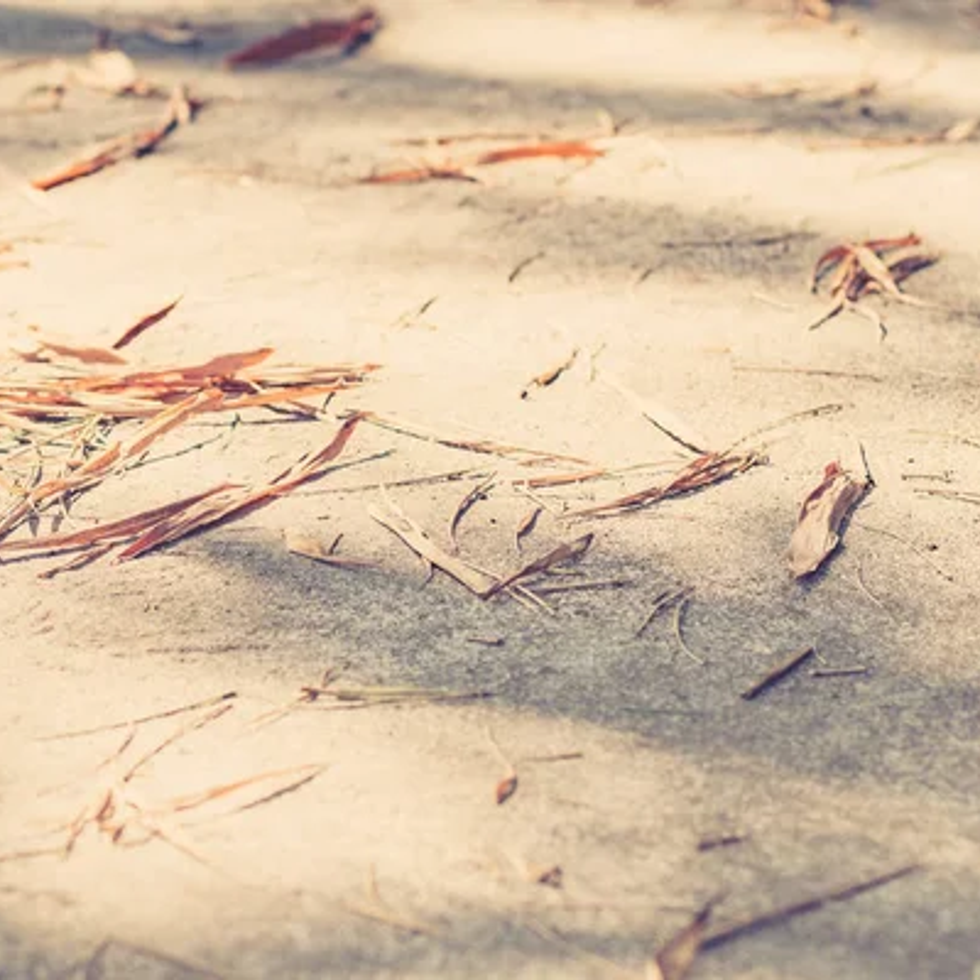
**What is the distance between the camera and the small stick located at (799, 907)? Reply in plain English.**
Looks like 30.0 inches.

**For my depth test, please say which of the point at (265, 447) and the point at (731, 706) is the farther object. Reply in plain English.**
The farther one is the point at (265, 447).

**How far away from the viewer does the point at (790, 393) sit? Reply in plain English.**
Looks like 39.2 inches.

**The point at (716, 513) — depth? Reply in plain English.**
I'd estimate 36.4 inches.

